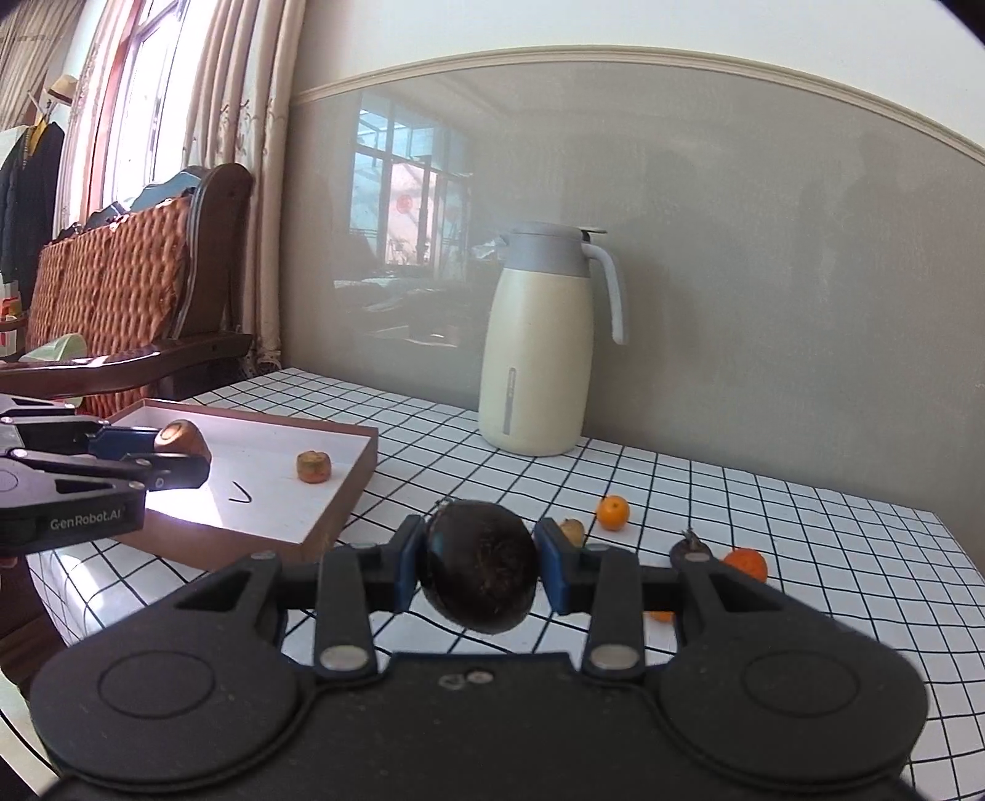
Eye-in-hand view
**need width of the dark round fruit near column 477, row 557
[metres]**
Roughly 0.032 m.

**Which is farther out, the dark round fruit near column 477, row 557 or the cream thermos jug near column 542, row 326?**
I think the cream thermos jug.

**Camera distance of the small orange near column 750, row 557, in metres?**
0.311 m.

